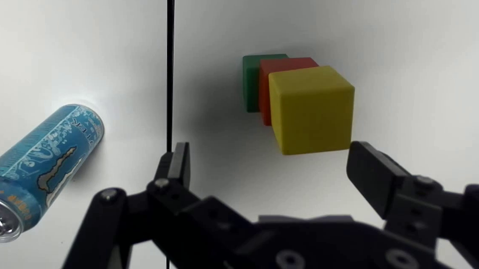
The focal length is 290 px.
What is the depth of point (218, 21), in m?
0.32
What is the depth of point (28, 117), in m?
0.39
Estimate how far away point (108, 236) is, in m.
0.09
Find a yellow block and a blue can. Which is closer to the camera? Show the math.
Yellow block: at (312, 112), depth ≈ 19.8 cm
Blue can: at (36, 167), depth ≈ 26.4 cm
Depths: 19.8 < 26.4
Closer: yellow block
